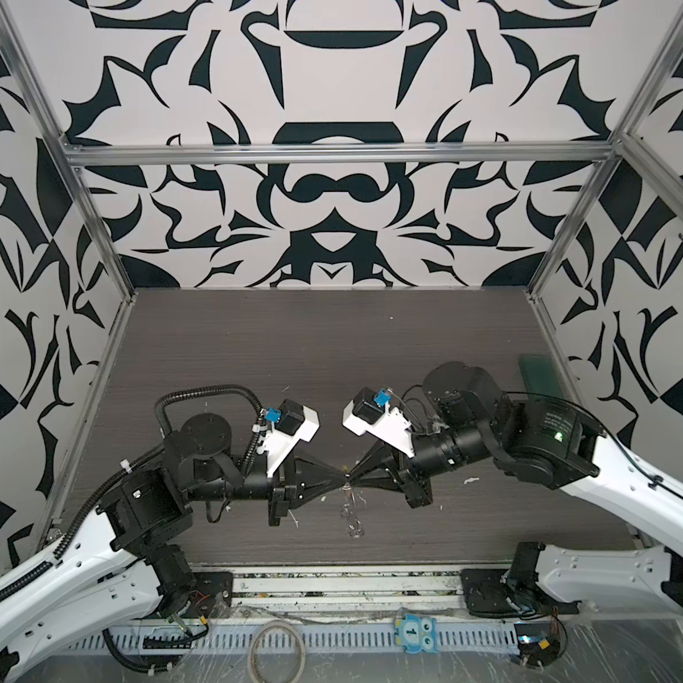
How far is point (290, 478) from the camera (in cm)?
51.7
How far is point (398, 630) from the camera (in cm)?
71.0
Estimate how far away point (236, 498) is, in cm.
52.9
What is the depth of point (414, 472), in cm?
50.6
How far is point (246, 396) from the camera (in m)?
0.500
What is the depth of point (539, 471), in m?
0.420
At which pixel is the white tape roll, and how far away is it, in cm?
(275, 622), 72.4 cm
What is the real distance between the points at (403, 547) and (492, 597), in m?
0.164
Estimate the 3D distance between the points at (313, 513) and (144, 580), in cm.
33.0
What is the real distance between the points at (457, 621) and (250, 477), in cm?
49.2
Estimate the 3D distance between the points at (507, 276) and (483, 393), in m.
0.915
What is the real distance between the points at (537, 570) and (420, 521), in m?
0.230
